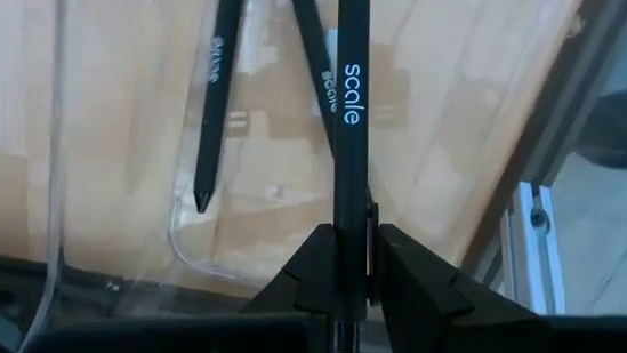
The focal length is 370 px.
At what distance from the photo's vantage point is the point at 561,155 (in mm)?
192

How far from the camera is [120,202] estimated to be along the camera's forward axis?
0.190m

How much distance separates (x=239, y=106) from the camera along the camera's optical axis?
6.95 inches

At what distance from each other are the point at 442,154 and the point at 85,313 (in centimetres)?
20.5

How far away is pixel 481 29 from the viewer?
0.560 feet

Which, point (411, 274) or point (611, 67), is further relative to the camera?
point (611, 67)

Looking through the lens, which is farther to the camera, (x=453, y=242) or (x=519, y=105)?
(x=453, y=242)

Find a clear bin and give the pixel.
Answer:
(200, 262)

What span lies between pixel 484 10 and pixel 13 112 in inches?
8.73

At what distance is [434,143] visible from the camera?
0.623ft

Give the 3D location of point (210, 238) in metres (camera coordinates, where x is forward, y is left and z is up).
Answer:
(0.200, 0.055, -0.033)

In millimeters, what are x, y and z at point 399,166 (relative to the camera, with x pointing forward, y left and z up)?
(193, -45, 5)

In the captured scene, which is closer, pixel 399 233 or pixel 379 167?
pixel 399 233

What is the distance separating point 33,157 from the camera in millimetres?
180

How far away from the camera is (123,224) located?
0.194 meters

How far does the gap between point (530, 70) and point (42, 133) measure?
23.7 cm

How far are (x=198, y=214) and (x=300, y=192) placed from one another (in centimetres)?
5.5

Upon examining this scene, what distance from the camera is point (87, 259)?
0.201 meters
